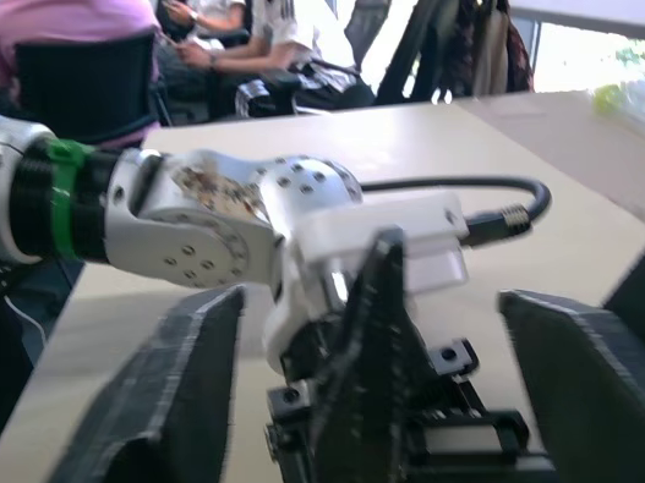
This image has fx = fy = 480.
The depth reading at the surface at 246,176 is 217 mm.
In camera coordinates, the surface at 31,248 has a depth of 213 mm.
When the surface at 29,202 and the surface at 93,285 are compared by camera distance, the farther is the surface at 93,285.
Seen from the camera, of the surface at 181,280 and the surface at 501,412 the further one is the surface at 181,280.
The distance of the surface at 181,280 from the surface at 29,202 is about 70 mm.
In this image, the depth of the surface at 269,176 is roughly 214 mm.
